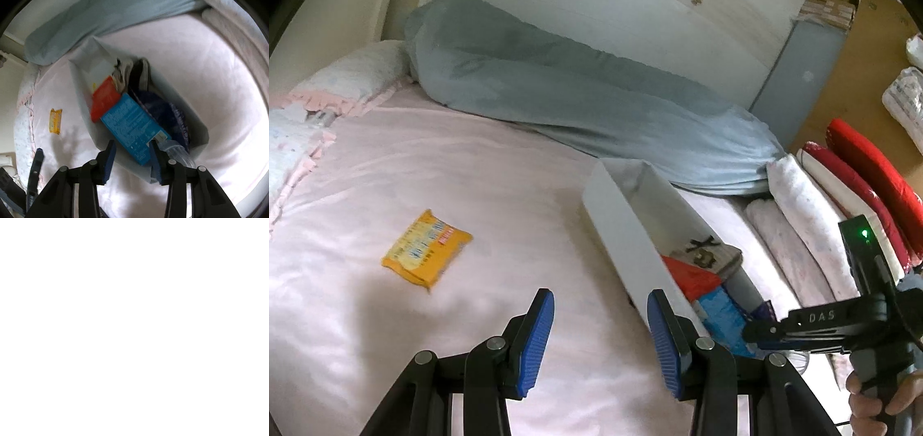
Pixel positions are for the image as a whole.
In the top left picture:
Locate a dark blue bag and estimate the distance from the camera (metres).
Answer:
(161, 113), 0.150 metres

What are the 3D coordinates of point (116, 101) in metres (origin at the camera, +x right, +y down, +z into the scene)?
(-0.023, -0.024, 0.159)

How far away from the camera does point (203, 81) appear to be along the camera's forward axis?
7.89 inches

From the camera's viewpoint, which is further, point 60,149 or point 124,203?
point 60,149

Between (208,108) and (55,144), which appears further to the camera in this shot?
(55,144)

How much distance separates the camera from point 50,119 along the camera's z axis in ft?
1.17

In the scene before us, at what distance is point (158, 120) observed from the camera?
15.0cm

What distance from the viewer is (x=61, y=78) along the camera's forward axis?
39.5cm

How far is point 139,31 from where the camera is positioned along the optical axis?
29.8 cm

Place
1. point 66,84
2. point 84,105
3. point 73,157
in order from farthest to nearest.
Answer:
1. point 66,84
2. point 73,157
3. point 84,105

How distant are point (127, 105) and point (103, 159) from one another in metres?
0.10

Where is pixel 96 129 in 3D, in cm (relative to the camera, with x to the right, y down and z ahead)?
(-6.0, 2.1, 17.1)

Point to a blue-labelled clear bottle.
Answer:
[178,153]

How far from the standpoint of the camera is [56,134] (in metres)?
0.33

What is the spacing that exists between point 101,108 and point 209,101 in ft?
0.76

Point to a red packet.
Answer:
(104, 97)

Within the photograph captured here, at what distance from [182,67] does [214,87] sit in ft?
0.33

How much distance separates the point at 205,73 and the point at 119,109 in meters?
0.24

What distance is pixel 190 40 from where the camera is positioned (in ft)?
0.74

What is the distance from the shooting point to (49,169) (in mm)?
321
